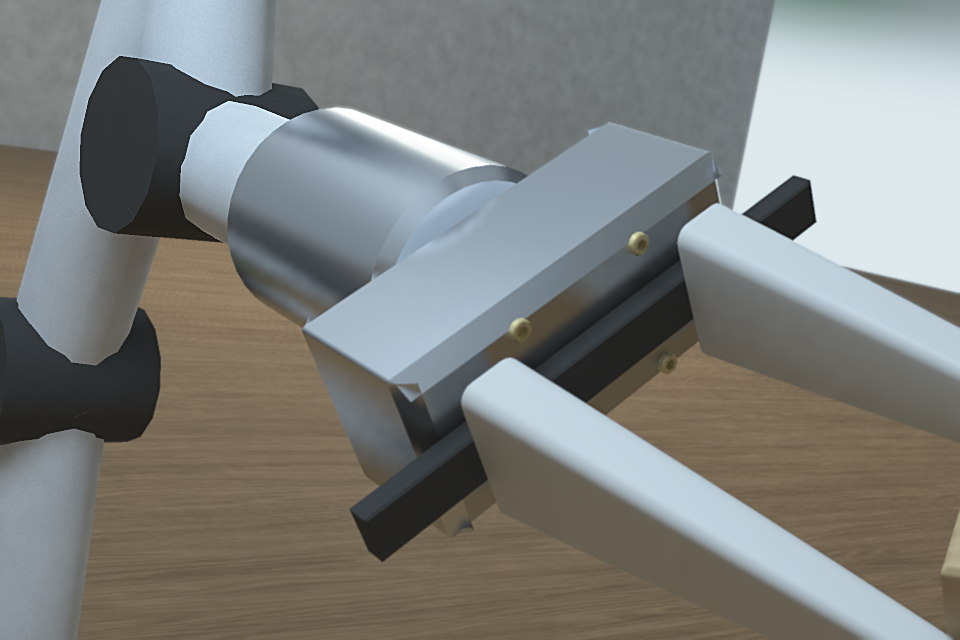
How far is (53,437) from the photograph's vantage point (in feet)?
1.56

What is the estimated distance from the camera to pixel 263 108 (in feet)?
1.32

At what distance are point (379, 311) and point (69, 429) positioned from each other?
0.24m

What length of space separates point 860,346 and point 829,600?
63mm

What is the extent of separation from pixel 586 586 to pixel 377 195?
2.108ft

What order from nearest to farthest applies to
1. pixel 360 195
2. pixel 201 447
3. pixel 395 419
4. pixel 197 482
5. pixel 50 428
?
pixel 395 419
pixel 360 195
pixel 50 428
pixel 197 482
pixel 201 447

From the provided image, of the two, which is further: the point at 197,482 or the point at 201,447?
the point at 201,447

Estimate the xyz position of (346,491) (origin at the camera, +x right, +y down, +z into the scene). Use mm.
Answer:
(-104, 134, 1024)

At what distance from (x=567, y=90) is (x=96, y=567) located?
465.2cm

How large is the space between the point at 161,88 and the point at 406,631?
0.46m

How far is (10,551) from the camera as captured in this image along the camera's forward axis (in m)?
0.48

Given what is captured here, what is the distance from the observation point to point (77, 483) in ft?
1.59

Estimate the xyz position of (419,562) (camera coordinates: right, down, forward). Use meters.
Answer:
(-0.041, 0.164, 0.889)

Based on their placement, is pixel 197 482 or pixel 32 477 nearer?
pixel 32 477

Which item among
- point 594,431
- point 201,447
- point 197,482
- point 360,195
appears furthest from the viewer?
point 201,447

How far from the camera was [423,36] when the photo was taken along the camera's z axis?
4.82 m

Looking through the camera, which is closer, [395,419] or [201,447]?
[395,419]

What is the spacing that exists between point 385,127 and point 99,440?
21.8cm

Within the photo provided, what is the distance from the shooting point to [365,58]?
470.2cm

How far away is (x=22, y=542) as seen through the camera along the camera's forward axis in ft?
1.57

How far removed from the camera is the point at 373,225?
0.30m

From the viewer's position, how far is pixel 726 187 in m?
5.92

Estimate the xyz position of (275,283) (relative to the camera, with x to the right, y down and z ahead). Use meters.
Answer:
(-0.051, -0.009, 0.330)
